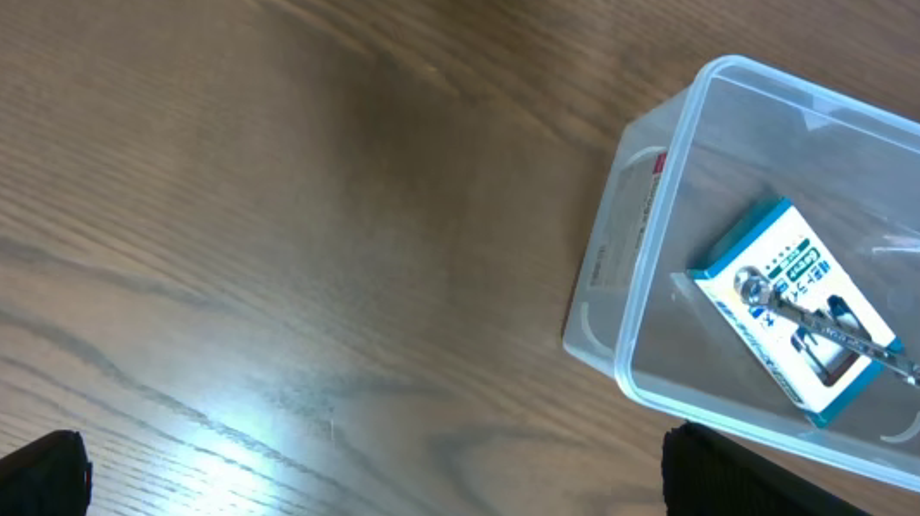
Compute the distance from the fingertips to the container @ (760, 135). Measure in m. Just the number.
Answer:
0.382
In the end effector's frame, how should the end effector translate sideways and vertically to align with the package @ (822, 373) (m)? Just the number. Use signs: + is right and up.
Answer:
(0.279, -0.157)
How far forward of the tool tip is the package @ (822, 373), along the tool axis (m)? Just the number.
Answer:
0.221
